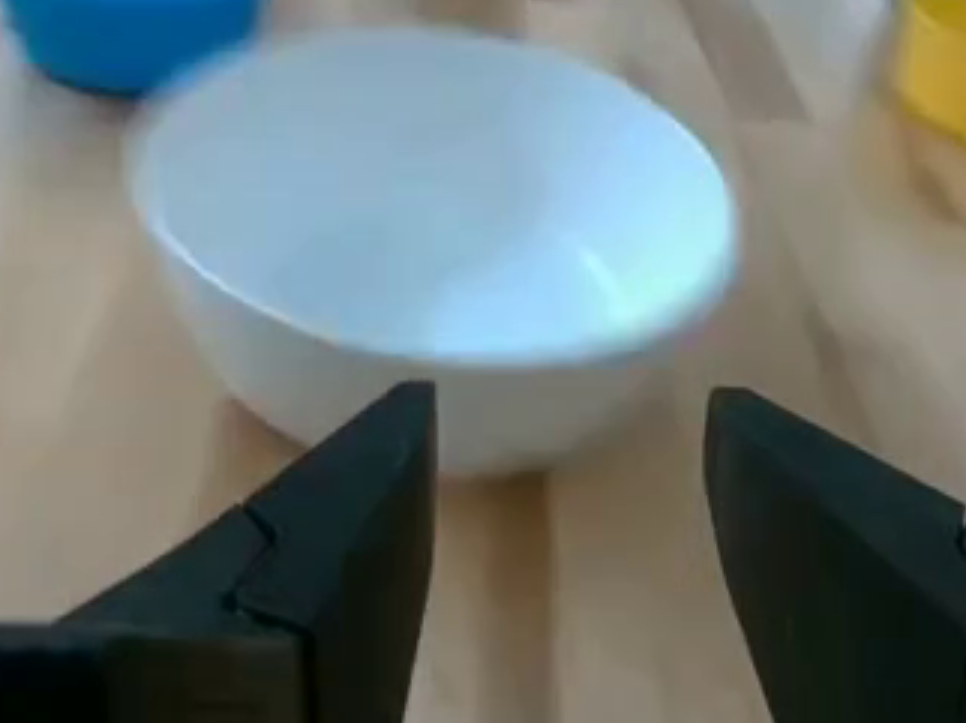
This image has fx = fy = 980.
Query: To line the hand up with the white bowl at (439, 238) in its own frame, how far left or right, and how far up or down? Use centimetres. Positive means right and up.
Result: (-2.8, -4.4)
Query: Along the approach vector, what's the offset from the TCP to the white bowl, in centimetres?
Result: 21.4
